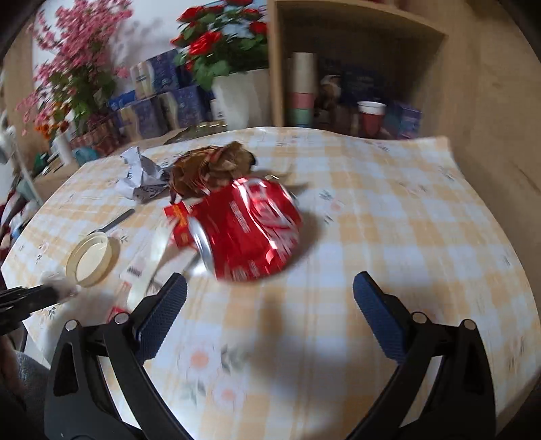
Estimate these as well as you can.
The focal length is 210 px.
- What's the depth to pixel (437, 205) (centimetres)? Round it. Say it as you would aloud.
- Twenty-six centimetres.
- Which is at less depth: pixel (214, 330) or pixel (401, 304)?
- Pixel (401, 304).
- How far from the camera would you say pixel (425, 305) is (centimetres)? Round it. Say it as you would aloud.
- Fifteen centimetres.
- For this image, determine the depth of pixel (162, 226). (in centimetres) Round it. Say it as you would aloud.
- Twenty centimetres.
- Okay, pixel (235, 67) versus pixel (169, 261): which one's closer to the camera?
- Pixel (169, 261).
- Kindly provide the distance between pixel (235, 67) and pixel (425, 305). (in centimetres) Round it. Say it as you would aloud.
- Fifty-two centimetres.
